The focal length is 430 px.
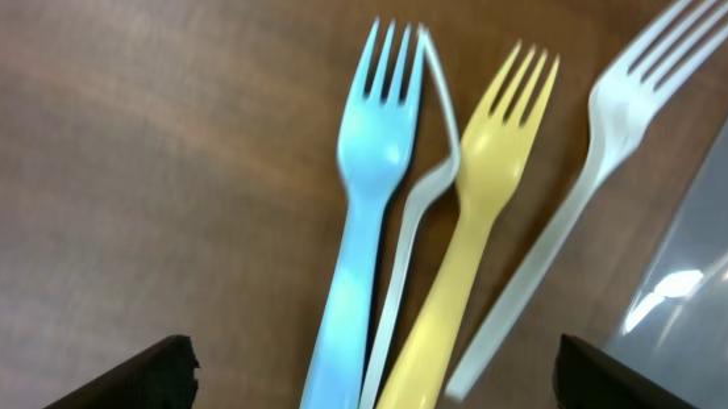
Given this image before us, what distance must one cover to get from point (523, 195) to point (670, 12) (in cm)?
8.7

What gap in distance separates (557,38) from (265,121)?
0.357 ft

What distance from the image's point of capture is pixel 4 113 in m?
0.14

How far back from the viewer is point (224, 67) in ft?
0.47

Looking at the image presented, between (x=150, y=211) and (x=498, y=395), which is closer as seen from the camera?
(x=150, y=211)

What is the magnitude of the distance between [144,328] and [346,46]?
12.3 centimetres

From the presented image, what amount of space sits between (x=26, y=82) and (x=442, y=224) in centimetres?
14.6

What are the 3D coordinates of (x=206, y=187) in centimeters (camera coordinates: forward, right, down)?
(14.9, -5.4, -0.6)

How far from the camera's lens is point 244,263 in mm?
154

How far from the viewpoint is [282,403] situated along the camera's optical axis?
164 mm

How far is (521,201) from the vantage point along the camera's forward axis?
0.526 ft

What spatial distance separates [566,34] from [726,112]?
0.244 feet

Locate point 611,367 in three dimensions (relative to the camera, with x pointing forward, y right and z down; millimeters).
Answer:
(74, 44, 29)

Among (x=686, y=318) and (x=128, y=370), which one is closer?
(x=128, y=370)

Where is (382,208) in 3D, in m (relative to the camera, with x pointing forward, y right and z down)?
(0.149, 0.007, 0.001)

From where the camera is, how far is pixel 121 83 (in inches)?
5.56

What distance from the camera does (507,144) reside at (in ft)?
0.50

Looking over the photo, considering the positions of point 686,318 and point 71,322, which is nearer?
point 71,322

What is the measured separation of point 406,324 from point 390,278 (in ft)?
0.07

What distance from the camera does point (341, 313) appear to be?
6.07 inches

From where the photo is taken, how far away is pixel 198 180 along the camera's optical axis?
0.486 feet

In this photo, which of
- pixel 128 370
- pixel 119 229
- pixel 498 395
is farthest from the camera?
pixel 498 395

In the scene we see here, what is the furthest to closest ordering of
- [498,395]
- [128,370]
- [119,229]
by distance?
[498,395] → [119,229] → [128,370]
